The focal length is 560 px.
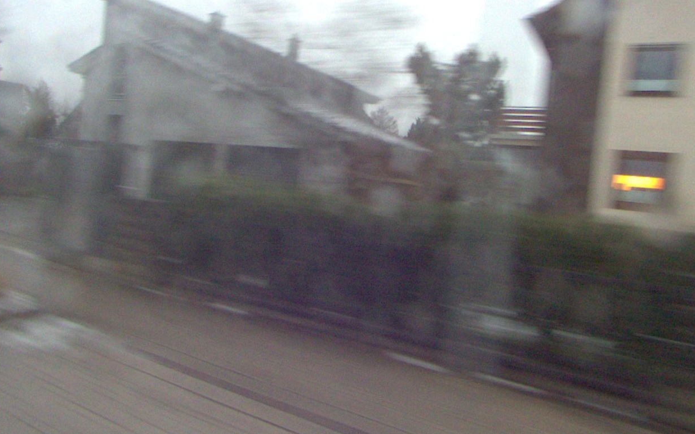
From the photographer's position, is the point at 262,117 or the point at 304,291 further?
the point at 262,117

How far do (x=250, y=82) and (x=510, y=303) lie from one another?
14.6ft

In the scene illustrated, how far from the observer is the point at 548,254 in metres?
5.01

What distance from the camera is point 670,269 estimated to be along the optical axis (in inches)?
182

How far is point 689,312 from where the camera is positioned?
4593 millimetres

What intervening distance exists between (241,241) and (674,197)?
1264 centimetres

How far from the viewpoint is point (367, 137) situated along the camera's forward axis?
9.55 m

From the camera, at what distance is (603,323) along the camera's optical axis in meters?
4.85

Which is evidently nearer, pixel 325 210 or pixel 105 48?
pixel 325 210

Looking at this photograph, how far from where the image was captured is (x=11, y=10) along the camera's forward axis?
5186 millimetres

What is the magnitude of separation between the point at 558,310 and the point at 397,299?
153cm

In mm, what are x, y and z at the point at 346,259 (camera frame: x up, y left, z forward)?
(-439, 16, 5949)

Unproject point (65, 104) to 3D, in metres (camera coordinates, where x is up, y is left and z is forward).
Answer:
(6.47, 16.97, 32.46)

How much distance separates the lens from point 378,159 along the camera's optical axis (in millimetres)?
8756

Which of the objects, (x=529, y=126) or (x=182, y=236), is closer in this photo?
(x=182, y=236)

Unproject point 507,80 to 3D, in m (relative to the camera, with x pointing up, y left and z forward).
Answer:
(1.08, -1.31, 4.61)

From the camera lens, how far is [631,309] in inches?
187

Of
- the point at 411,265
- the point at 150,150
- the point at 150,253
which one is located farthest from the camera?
the point at 150,150

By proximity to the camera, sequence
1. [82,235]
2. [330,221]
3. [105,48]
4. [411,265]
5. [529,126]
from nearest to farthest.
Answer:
[411,265]
[330,221]
[82,235]
[529,126]
[105,48]

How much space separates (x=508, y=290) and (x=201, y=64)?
12.1 metres

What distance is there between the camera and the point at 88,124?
27906mm

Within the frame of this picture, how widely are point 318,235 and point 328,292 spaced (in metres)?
0.67

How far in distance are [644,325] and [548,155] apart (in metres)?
12.0
